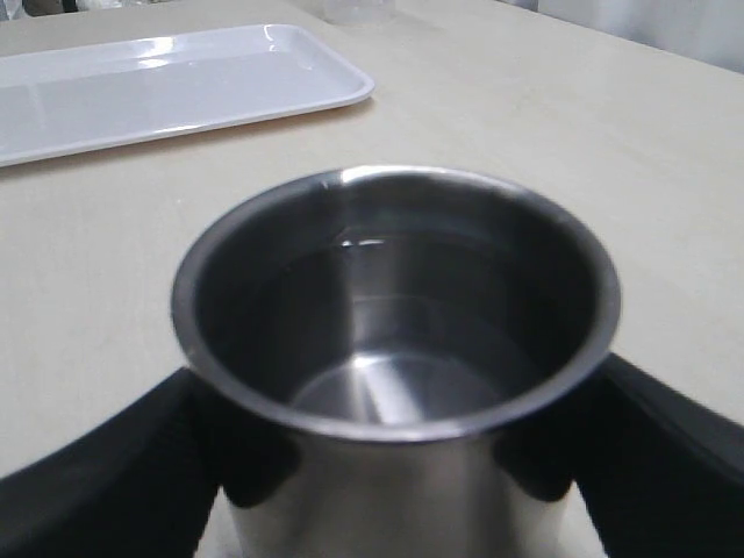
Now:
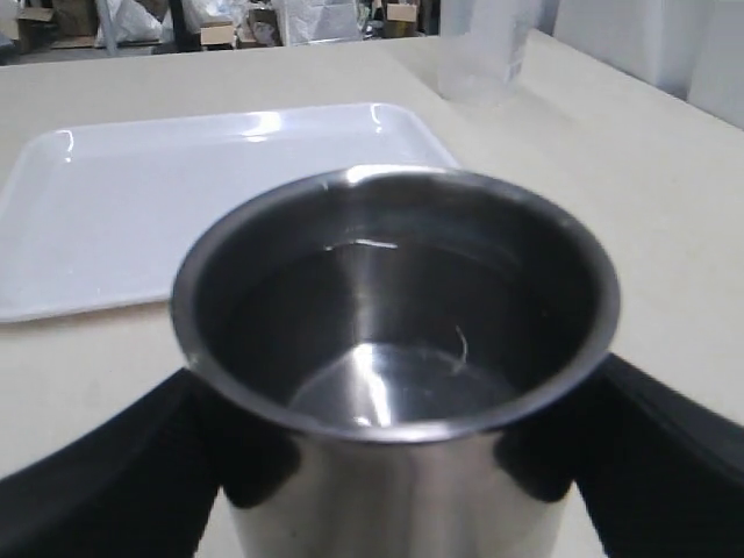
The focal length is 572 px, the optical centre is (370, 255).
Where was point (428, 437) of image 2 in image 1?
moved
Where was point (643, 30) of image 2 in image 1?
out of view
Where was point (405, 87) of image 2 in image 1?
[292, 18]
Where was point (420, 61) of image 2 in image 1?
[306, 0]
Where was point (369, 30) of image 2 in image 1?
hidden
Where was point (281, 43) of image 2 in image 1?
hidden
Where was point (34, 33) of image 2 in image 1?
out of view
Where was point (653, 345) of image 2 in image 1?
[491, 150]
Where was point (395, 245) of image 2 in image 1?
moved
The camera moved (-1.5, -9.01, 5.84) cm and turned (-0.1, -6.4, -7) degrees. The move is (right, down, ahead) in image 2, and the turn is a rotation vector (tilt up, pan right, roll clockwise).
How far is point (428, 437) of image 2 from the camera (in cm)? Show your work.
Same point in image 1: it moved, so can't triangulate
Depth by eye ≈ 7.3 cm
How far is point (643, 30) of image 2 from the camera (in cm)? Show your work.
Same point in image 1: out of view, so can't triangulate
Depth by eye ≈ 54.6 cm
